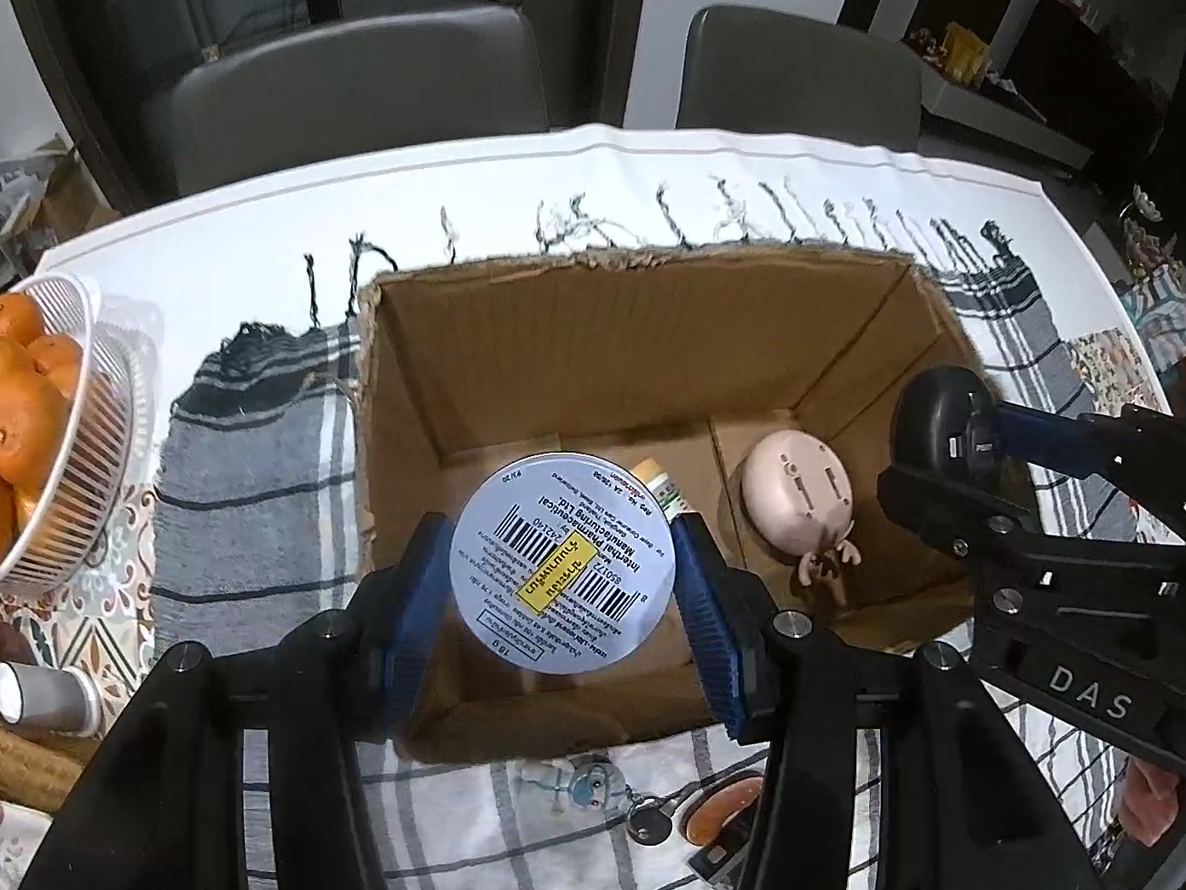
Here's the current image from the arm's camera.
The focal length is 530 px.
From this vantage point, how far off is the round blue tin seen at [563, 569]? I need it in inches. 4.0 in.
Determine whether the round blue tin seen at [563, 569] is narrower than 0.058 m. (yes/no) yes
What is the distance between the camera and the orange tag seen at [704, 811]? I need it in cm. It's 19.8 cm away.
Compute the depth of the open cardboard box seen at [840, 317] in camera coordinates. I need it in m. Roughly 0.223 m from the viewpoint.
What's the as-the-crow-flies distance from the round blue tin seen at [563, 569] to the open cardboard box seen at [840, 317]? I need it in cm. Roughly 19.4 cm.
